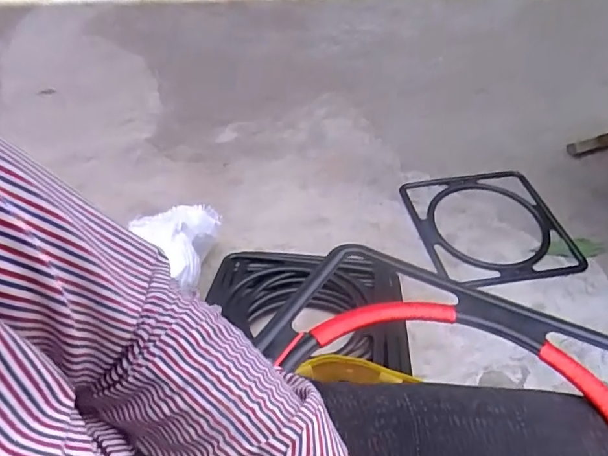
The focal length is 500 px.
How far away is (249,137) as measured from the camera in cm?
142.4

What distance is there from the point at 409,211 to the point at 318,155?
27.6cm

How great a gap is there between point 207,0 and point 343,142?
1.200 m

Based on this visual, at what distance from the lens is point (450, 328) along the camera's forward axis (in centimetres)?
91.4

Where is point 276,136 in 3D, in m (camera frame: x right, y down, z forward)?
(-0.074, -0.245, 1.345)

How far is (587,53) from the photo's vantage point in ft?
5.347

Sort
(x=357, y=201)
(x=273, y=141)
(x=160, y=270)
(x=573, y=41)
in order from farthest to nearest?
1. (x=573, y=41)
2. (x=273, y=141)
3. (x=357, y=201)
4. (x=160, y=270)

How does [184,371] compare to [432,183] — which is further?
[432,183]

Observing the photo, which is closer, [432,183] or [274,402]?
[274,402]

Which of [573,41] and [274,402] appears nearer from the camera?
[274,402]

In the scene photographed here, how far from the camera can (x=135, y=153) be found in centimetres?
131.4

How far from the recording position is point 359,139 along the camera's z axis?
1.287m

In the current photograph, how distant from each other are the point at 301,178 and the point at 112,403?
39.03 inches

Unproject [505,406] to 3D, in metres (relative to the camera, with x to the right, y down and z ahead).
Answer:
(0.141, 0.124, 0.350)

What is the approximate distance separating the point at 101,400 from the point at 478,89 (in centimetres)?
156.6

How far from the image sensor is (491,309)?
17.12 inches

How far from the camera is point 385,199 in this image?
1.183 metres

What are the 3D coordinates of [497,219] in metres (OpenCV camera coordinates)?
(0.429, -0.018, 1.115)

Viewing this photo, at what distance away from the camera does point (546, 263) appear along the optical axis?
103.9 centimetres

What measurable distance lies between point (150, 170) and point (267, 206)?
326 millimetres

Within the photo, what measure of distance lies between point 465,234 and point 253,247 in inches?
18.45

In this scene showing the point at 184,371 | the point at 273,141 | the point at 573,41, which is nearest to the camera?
the point at 184,371

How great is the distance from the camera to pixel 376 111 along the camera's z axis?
4.699 feet
